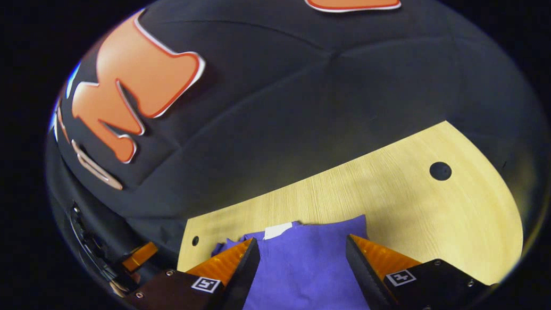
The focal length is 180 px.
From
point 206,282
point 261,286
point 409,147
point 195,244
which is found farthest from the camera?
point 195,244

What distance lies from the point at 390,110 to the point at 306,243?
35.6 cm

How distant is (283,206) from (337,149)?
8.81 inches

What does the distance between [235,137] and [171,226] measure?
0.779 metres

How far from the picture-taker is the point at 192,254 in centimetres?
49.9

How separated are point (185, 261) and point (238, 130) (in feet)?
2.117

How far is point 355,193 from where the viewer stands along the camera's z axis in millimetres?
350

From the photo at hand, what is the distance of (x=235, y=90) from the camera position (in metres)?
0.225

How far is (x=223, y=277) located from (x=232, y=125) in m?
0.251

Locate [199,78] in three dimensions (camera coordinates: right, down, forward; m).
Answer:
(-0.107, -0.121, 0.198)

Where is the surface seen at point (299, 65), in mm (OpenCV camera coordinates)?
(28, -139, 200)

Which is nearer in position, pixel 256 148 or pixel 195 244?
pixel 256 148

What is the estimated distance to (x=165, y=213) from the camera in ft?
1.982

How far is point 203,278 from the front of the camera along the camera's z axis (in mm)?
65

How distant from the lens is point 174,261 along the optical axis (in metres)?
0.726

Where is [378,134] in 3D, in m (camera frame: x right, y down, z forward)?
(0.228, -0.058, 0.330)

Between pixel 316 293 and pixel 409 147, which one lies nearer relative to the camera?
pixel 316 293

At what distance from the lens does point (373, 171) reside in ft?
1.193

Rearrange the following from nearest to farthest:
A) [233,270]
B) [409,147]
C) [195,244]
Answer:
1. [233,270]
2. [409,147]
3. [195,244]

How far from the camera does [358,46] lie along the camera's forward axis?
0.169m

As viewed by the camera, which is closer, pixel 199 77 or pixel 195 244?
pixel 199 77

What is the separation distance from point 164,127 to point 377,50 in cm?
37.2

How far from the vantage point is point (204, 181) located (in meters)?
0.417
